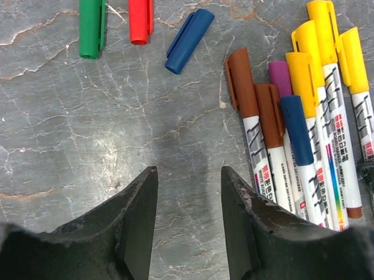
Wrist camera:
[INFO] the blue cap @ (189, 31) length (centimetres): 4.2
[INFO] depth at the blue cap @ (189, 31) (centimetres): 16.7
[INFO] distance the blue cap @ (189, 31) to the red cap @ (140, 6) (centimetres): 3.2
